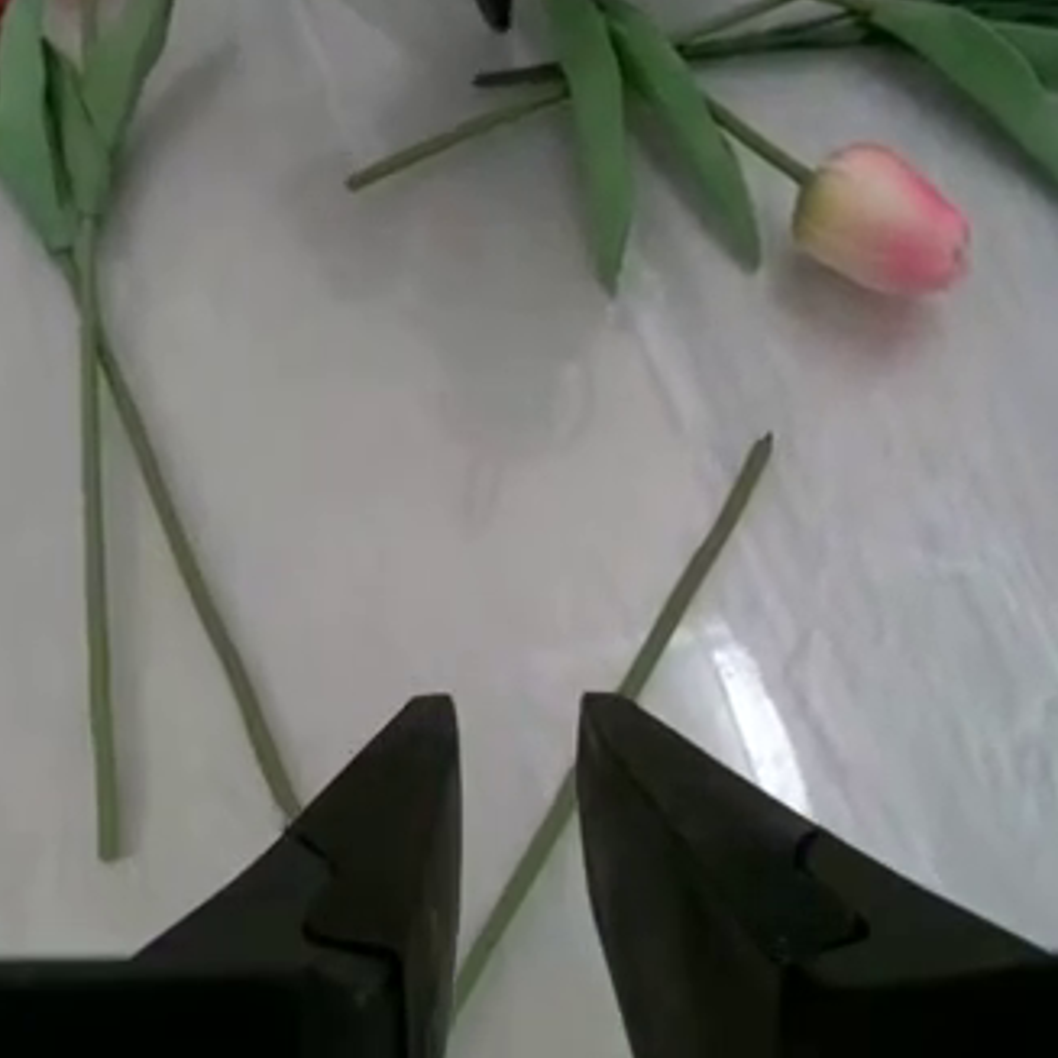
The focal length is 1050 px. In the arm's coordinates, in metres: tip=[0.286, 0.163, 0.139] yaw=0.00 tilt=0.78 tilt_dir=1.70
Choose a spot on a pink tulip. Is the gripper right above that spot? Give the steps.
Pink tulip: pixel (881, 231)
Going straight down, the gripper lands at: (541, 893)
Gap right in the image ≈ 0.092 m
Gap up in the image ≈ 0.155 m
Image right, in the arm's axes = (cos(yaw), sin(yaw)) = (cos(0.00), sin(0.00)) = (1.000, 0.000)
Image up, in the arm's axes = (-sin(yaw), cos(yaw)) = (0.000, 1.000)
Move = gap right × image right + gap up × image up = 0.092 × (1.000, 0.000) + 0.155 × (0.000, 1.000) = (0.092, 0.155) m
Goal = tip + move = (0.286, 0.163) + (0.092, 0.155) = (0.378, 0.318) m
Length of the move = √(0.092² + 0.155²) = 0.180 m
Lined up (within 0.02 m)? 0.180 ≥ 0.02, so no
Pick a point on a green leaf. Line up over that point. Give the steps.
Green leaf: pixel (939, 30)
Going straight down, the gripper lands at: (541, 893)
Gap right in the image ≈ 0.125 m
Gap up in the image ≈ 0.236 m
Image right, in the arm's axes = (cos(yaw), sin(yaw)) = (cos(0.00), sin(0.00)) = (1.000, 0.000)
Image up, in the arm's axes = (-sin(yaw), cos(yaw)) = (0.000, 1.000)
Move = gap right × image right + gap up × image up = 0.125 × (1.000, 0.000) + 0.236 × (0.000, 1.000) = (0.125, 0.236) m
Goal = tip + move = (0.286, 0.163) + (0.125, 0.236) = (0.411, 0.399) m
Length of the move = √(0.125² + 0.236²) = 0.267 m
Lined up before moving (within 0.02 m)? 0.267 ≥ 0.02, so no
